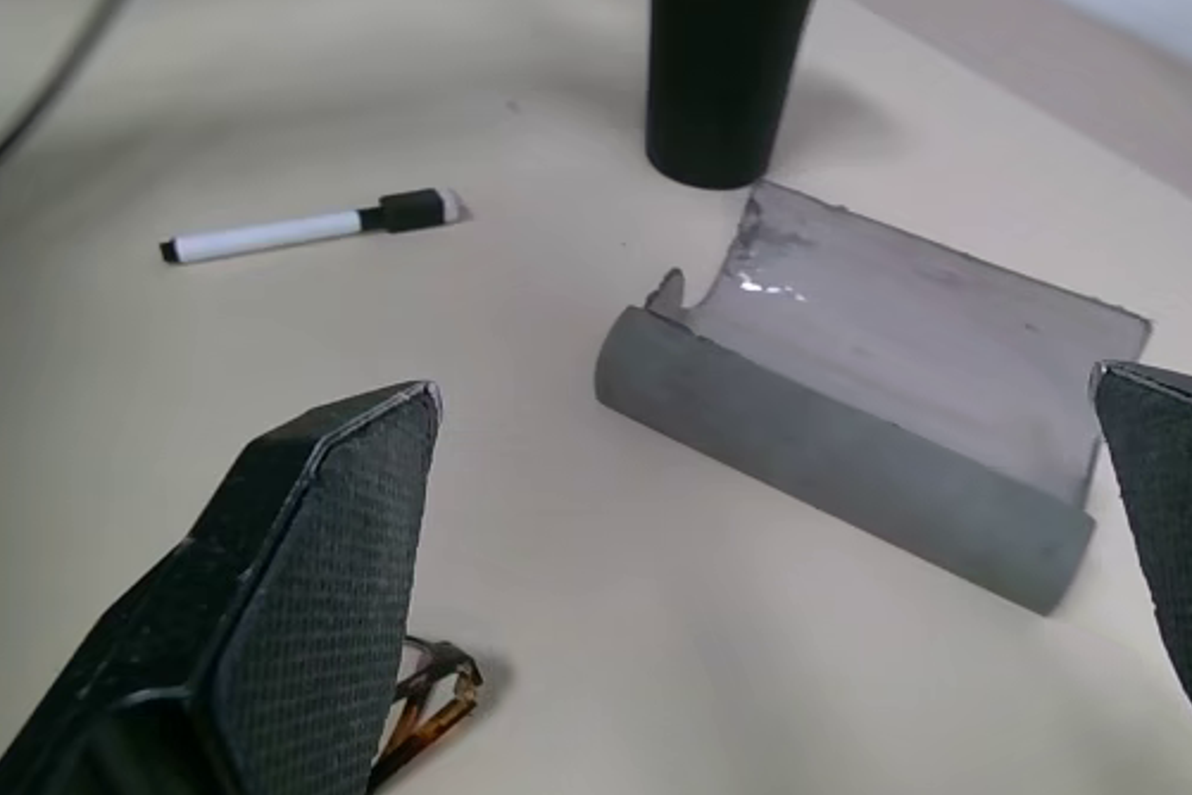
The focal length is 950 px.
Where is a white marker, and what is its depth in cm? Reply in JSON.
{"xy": [422, 208], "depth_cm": 37.1}
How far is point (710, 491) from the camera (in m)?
0.29
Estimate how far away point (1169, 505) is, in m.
0.09
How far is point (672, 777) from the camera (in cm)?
21.3
